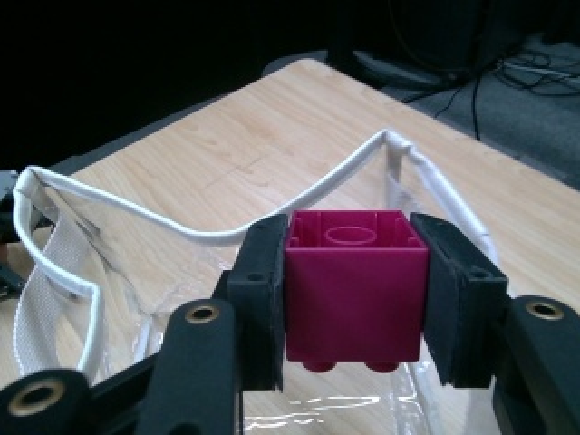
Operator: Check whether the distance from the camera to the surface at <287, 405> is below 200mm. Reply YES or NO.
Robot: NO
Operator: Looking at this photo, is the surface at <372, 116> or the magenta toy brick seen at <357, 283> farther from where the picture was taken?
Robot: The surface at <372, 116> sits farther back.
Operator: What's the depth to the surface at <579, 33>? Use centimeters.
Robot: Its depth is about 174.7cm.
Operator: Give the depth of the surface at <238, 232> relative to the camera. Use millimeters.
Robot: About 183mm from the camera.
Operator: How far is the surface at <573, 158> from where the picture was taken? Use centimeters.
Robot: Looks like 132.9cm.
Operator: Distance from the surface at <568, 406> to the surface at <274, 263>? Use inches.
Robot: Roughly 2.1in.
